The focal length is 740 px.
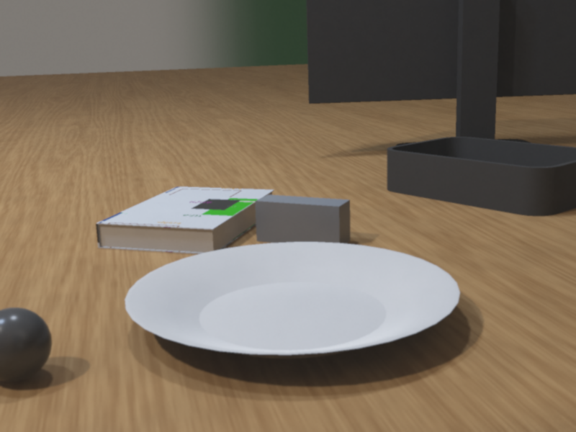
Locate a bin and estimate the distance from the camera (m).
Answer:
(487, 176), 0.809 m

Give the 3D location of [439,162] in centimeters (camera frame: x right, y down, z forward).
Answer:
(17.5, -6.2, 85.4)

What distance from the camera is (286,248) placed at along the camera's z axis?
24.21 inches

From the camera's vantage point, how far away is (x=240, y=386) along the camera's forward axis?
419 millimetres

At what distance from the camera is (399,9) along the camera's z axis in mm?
1124

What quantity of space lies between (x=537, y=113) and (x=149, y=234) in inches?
50.33

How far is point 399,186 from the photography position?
35.71 inches

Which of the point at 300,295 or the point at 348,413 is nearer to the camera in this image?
the point at 348,413

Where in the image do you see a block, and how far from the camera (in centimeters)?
(302, 219), 69.1 centimeters

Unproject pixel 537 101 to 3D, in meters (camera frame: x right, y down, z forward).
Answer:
(0.671, -0.307, 1.997)

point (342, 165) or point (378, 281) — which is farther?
point (342, 165)

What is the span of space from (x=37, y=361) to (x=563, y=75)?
38.68 inches

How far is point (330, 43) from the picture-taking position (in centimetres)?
113.0

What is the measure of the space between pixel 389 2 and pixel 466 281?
2.152 ft

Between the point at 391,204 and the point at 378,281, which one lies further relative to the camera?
the point at 391,204

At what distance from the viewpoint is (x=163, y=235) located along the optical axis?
2.258 ft

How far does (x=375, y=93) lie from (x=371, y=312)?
0.69 m

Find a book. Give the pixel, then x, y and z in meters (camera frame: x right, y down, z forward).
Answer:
[183,221], at (-0.099, 0.005, 0.700)

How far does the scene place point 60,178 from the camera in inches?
42.72

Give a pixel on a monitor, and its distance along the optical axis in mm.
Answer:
[441,53], 1142 mm

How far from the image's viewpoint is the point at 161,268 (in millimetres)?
562
